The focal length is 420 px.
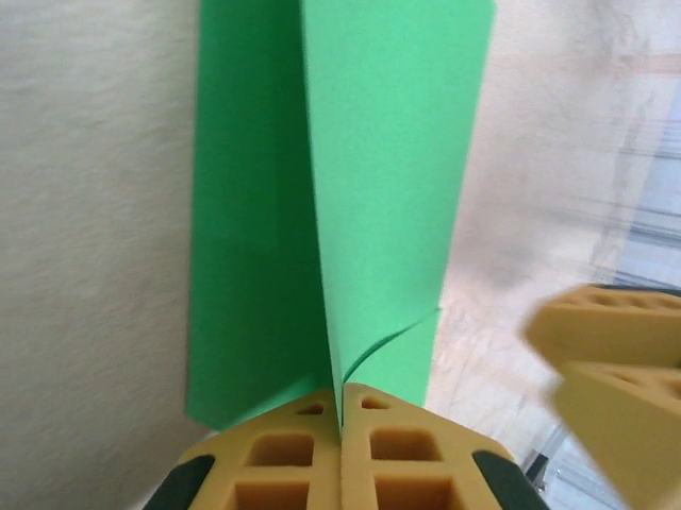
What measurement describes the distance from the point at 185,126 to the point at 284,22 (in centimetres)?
2.6

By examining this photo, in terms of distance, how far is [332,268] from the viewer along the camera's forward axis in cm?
10.2

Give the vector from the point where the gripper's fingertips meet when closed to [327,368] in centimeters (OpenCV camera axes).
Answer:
(-0.3, -0.4, 1.5)

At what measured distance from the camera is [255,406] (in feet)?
0.305

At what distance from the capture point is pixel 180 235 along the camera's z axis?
2.82 inches

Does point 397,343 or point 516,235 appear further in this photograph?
point 516,235

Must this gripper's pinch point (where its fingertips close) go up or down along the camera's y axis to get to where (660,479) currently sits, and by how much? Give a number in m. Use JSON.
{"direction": "down", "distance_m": 0.021}

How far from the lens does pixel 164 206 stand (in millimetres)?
68

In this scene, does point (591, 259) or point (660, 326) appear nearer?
point (660, 326)

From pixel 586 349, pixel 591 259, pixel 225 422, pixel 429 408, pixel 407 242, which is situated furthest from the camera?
pixel 591 259

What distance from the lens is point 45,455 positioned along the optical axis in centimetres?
6.5

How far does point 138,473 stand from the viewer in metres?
0.078

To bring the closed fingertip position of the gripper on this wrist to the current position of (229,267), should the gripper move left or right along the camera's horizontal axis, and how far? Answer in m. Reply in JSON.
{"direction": "left", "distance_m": 0.021}

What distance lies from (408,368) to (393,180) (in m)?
0.072

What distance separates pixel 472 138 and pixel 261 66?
9.2cm

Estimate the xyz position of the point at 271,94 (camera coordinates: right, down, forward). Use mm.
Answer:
(-12, -29, 76)

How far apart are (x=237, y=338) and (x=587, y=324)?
0.415ft

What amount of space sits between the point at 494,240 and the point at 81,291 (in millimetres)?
163

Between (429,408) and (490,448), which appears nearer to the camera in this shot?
(490,448)

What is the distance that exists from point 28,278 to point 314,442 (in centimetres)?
4.9

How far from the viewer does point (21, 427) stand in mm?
61

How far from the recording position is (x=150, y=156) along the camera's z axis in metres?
0.064

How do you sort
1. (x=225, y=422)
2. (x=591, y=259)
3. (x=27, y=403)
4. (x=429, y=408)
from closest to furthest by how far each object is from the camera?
(x=27, y=403) → (x=225, y=422) → (x=429, y=408) → (x=591, y=259)

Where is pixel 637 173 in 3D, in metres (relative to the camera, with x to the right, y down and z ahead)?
(0.333, -0.087, 0.453)

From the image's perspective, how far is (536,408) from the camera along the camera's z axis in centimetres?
38.5

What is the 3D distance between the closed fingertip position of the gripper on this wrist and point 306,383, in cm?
1.3

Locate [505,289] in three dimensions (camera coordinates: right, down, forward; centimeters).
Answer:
(8.8, 1.9, 21.4)
